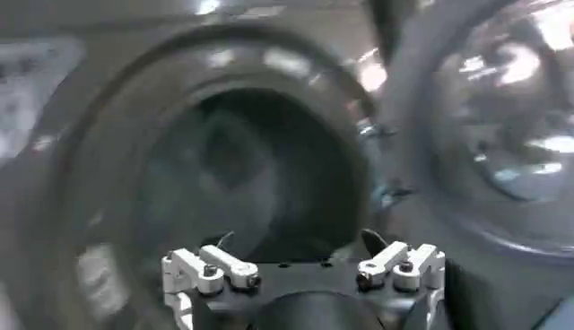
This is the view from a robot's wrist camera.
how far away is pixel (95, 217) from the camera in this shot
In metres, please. 0.38 metres
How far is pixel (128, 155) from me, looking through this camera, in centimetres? 39 centimetres
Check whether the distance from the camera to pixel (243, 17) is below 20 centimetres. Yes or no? no
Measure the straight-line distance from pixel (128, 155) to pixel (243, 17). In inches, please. 10 inches
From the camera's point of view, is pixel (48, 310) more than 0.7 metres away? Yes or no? no
